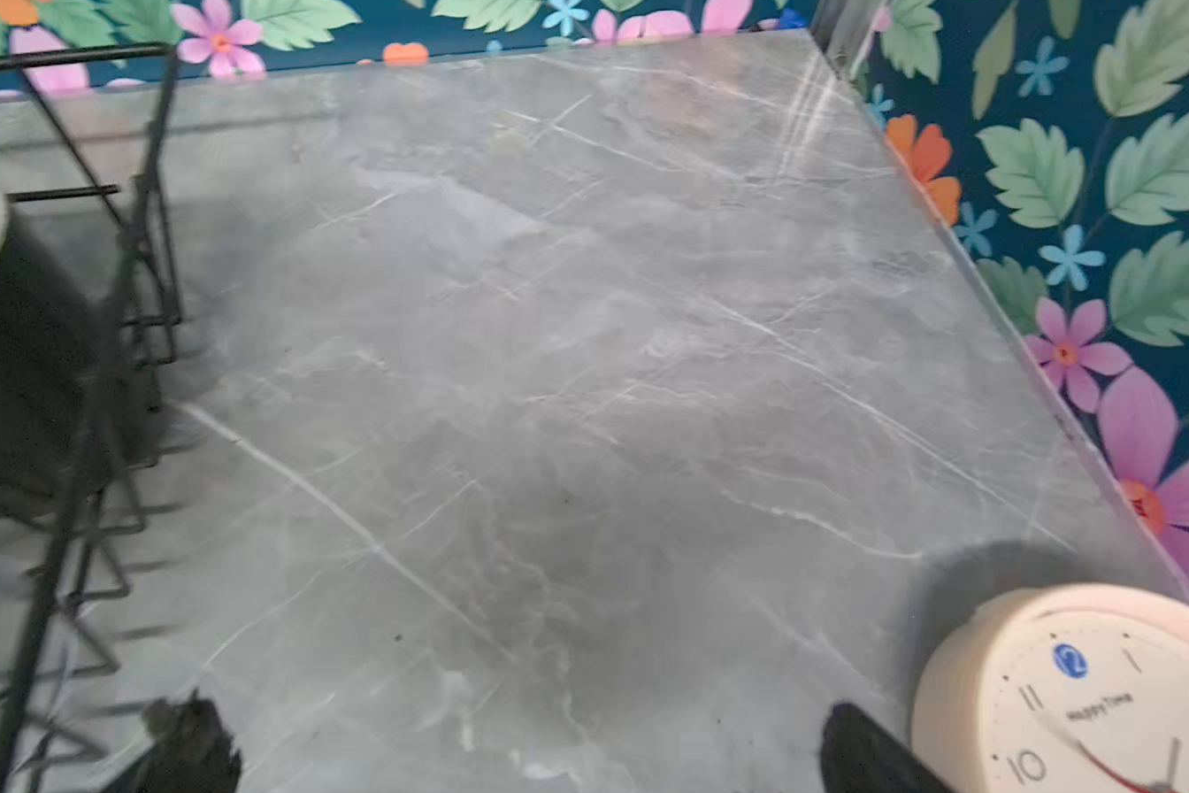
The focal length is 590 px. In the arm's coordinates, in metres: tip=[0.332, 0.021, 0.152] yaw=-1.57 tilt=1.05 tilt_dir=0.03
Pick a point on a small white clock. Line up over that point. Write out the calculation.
Small white clock: at (1129, 735)
Spot straight below the gripper: (534, 776)
Offset right in the picture ≈ 0.192 m
Offset up in the picture ≈ 0.008 m
Picture right, in the arm's axes = (cos(yaw), sin(yaw)) = (cos(-1.57), sin(-1.57)) = (0.001, -1.000)
Picture up, in the arm's axes = (-sin(yaw), cos(yaw)) = (1.000, 0.001)
Move = offset right · picture right + offset up · picture up = 0.192 · (0.001, -1.000) + 0.008 · (1.000, 0.001) = (0.008, -0.192) m
Target = tip + move = (0.332, 0.021) + (0.008, -0.192) = (0.340, -0.171) m
Length of the move = √(0.008² + (-0.192)²) = 0.192 m
Lined up to begin with (within 0.02 m)? 0.192 ≥ 0.02, so no
